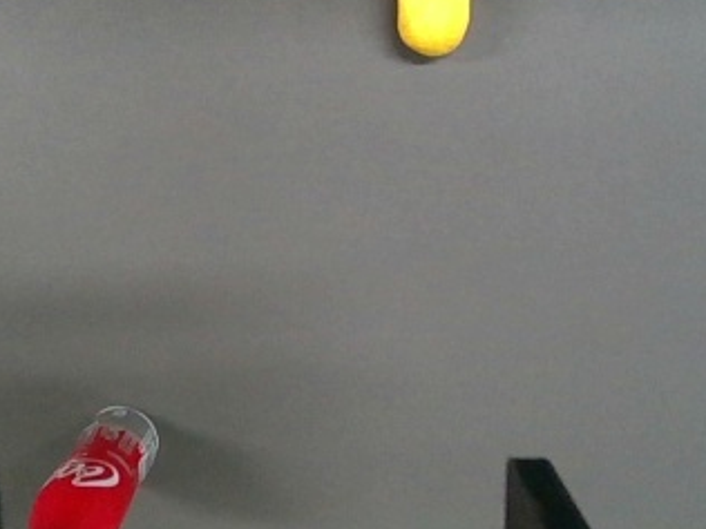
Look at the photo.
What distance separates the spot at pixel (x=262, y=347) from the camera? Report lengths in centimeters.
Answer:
around 60.3 cm
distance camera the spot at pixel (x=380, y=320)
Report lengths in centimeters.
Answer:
around 60.0 cm
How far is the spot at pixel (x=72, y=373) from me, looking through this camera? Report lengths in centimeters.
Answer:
around 60.5 cm
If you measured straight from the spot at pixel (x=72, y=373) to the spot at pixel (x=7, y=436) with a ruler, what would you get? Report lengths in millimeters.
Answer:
around 69 mm
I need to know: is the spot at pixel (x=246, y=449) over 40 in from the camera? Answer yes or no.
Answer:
no
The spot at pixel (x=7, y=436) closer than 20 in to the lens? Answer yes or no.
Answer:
no
